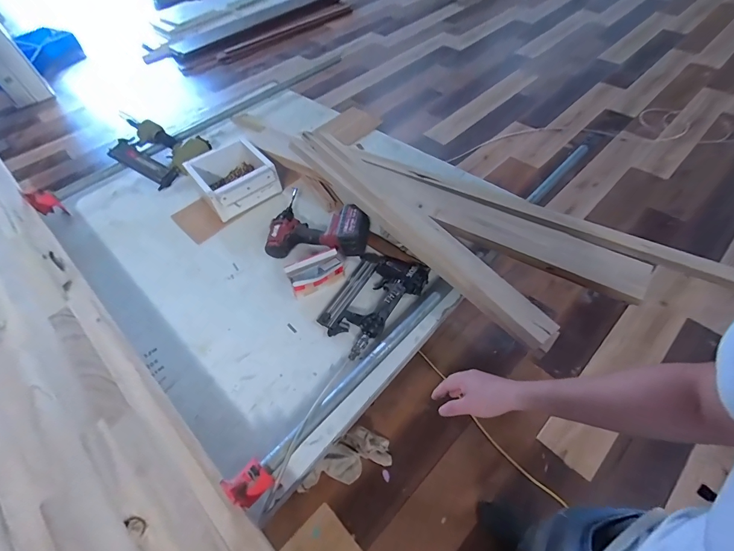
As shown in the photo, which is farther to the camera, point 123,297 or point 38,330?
point 123,297

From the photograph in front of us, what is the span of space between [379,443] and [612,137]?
217.2cm

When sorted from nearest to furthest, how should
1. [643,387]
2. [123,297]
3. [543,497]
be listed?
[643,387] → [123,297] → [543,497]

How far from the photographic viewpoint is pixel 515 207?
842 millimetres

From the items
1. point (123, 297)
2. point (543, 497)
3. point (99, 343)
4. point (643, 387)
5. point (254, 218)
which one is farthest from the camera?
point (543, 497)

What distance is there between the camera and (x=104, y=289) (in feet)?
2.787

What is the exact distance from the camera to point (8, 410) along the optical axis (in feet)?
1.990

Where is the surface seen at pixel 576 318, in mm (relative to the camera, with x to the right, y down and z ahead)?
(794, 163, 1319)

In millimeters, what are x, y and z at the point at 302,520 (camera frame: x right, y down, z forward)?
(-214, 816, 1158)

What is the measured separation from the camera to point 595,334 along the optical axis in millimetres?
1315

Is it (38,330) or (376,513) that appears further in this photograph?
(376,513)

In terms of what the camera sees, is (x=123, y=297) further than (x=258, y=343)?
Yes

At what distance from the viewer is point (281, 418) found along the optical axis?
26.09 inches

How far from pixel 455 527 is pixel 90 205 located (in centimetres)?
154.4

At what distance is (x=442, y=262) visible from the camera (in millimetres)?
715

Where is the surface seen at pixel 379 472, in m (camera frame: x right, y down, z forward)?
(0.046, 0.697, 1.232)

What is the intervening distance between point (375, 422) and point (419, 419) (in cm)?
16.6

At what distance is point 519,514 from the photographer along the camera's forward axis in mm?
1111

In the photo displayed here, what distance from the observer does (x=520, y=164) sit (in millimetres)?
2141

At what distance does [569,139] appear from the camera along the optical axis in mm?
2076

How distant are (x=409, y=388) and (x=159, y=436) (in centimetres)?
96.2

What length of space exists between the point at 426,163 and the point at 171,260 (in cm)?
75.2

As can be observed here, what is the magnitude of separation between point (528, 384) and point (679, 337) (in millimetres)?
1399
